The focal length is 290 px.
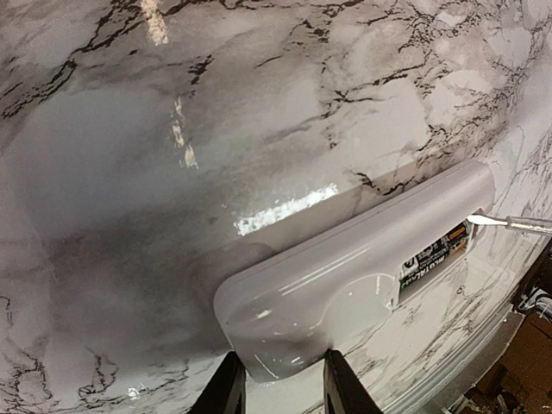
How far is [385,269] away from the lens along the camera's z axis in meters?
0.086

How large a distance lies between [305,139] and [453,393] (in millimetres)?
622

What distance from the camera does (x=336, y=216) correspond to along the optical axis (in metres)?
0.097

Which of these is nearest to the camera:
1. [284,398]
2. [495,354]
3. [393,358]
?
[284,398]

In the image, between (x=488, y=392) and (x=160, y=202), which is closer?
(x=160, y=202)

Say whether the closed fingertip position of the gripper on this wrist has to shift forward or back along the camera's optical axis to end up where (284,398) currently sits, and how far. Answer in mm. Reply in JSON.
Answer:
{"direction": "forward", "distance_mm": 39}

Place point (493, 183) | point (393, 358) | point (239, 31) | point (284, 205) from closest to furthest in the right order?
point (239, 31), point (284, 205), point (493, 183), point (393, 358)

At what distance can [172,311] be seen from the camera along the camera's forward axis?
0.082 metres

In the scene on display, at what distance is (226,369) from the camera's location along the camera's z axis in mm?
78

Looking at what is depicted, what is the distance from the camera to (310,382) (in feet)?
0.446

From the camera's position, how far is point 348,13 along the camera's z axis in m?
0.069

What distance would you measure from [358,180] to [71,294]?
96 millimetres

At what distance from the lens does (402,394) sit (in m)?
0.237

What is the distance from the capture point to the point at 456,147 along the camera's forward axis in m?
0.115

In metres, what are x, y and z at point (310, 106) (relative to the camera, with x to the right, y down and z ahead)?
(0.008, -0.029, 0.077)

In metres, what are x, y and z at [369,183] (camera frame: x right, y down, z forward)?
(0.030, -0.010, 0.098)

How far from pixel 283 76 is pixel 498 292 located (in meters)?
0.342

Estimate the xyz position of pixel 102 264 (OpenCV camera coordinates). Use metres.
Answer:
(-0.048, 0.014, 0.067)

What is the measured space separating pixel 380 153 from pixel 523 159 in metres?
0.166

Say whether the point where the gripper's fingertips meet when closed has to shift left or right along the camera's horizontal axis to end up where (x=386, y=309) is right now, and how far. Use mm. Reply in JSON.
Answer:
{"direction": "right", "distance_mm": 36}

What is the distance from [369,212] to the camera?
94mm

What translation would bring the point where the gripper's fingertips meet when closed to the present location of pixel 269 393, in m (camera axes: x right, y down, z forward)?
(-0.007, 0.035, 0.031)

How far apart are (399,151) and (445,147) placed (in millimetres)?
31

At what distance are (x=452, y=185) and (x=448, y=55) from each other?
53 mm

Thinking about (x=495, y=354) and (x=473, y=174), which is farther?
(x=495, y=354)

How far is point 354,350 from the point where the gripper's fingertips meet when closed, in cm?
6.4
